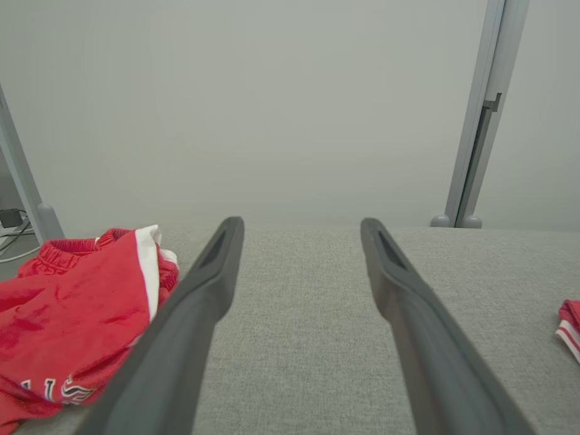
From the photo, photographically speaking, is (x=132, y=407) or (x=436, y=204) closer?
(x=132, y=407)

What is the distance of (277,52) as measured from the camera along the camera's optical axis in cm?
55.7

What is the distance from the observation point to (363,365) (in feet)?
0.689

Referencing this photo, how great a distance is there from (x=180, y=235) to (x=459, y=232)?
0.357 meters

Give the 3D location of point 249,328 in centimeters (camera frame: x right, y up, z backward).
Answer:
(-3.2, -8.7, -24.7)

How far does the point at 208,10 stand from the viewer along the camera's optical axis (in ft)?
1.771

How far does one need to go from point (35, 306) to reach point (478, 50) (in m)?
0.695

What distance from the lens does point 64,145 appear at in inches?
27.67

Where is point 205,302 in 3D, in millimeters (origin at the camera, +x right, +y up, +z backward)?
(-21, -21, -77)

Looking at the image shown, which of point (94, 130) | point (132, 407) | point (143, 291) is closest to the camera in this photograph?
point (132, 407)

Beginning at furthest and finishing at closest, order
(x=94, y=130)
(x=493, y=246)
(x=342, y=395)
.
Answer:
(x=94, y=130) > (x=493, y=246) > (x=342, y=395)

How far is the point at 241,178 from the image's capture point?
0.687 meters

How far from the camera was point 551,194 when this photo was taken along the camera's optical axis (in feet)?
1.992

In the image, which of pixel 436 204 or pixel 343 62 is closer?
pixel 343 62

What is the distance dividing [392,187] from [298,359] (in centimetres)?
51.0

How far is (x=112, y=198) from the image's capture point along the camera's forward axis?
753 millimetres

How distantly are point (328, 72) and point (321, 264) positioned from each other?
405 mm

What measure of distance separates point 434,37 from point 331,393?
1.904 ft

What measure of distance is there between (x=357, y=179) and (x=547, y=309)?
446 mm

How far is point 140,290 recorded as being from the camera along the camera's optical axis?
248 mm

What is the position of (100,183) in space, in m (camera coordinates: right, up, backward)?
(-0.443, 0.079, -0.739)

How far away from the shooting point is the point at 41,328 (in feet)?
0.753

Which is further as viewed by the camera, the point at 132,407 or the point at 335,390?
the point at 335,390
